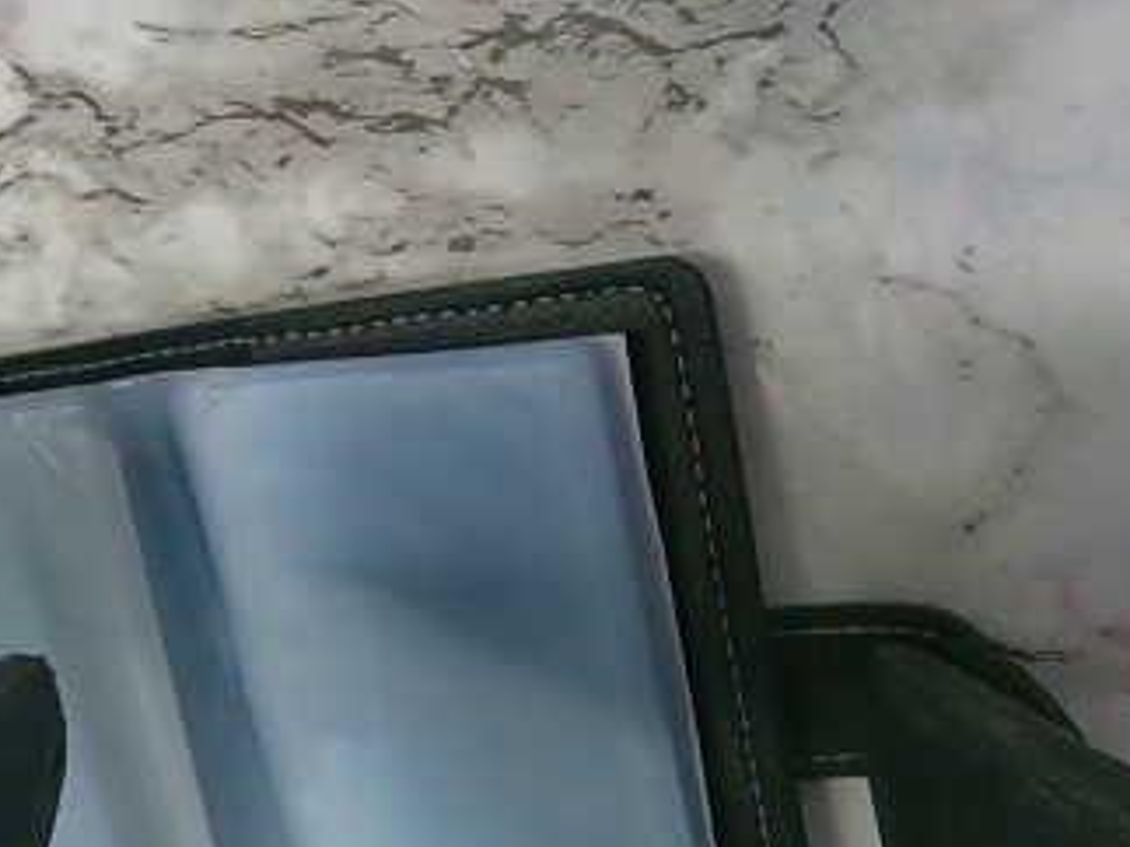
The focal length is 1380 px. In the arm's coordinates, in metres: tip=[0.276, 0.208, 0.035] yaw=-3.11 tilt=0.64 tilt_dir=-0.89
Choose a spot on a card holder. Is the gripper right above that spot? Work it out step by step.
Card holder: pixel (376, 582)
Where the gripper would land: (502, 640)
Gap right in the image ≈ -0.017 m
Gap up in the image ≈ 0.004 m
Image right, in the arm's axes = (cos(yaw), sin(yaw)) = (cos(-3.11), sin(-3.11)) = (-1.000, -0.032)
Image up, in the arm's axes = (-sin(yaw), cos(yaw)) = (0.032, -1.000)
Move = gap right · image right + gap up · image up = -0.017 · (-1.000, -0.032) + 0.004 · (0.032, -1.000) = (0.017, -0.003) m
Goal = tip + move = (0.276, 0.208) + (0.017, -0.003) = (0.293, 0.205) m
Length of the move = √(0.017² + (-0.003)²) = 0.017 m
Lined up (within 0.02 m)? 0.017 < 0.02, so yes
